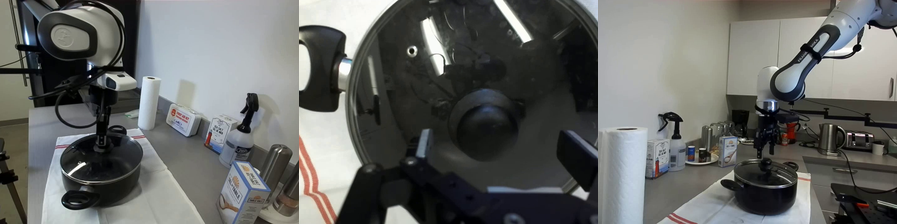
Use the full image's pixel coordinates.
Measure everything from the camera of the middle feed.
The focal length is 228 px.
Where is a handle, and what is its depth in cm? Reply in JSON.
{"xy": [326, 73], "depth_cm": 21.1}
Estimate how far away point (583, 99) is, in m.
0.194
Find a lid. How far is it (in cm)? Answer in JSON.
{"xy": [482, 74], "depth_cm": 18.8}
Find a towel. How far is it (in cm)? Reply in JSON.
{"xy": [332, 140], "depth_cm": 34.4}
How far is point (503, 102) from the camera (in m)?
0.165
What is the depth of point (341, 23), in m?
0.295
